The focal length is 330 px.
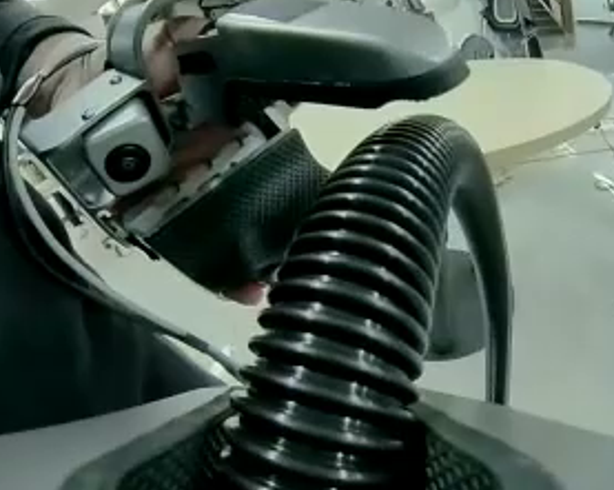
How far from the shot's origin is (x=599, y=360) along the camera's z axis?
78.5cm

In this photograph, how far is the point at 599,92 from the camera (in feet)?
1.653

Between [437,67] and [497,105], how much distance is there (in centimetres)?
67.4

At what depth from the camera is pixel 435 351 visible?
1.039 metres

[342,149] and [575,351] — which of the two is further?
[575,351]

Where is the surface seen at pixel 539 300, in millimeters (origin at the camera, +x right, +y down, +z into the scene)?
(816, 204, 1039)

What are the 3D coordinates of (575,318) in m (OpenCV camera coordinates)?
(0.881, 0.253, 0.928)

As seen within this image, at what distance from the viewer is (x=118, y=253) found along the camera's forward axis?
2.605 metres

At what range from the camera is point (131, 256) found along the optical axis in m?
2.489

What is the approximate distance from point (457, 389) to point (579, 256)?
2.502ft

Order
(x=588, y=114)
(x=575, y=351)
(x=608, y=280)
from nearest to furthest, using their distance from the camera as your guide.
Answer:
(x=588, y=114) → (x=575, y=351) → (x=608, y=280)

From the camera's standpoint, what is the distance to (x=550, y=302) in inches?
39.98

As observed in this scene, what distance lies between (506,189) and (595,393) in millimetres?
1198

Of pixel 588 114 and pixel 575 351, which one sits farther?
pixel 575 351

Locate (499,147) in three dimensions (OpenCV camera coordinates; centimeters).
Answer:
(28.7, -14.2, 44.4)

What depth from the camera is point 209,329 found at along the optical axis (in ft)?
4.874

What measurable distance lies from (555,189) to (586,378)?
1113 millimetres

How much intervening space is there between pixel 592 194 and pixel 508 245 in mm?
616

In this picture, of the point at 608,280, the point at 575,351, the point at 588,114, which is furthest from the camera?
the point at 608,280

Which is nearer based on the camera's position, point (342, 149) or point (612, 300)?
point (342, 149)

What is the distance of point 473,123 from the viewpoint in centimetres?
55.6

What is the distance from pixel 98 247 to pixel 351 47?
3469 mm

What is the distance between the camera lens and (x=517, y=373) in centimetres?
87.1
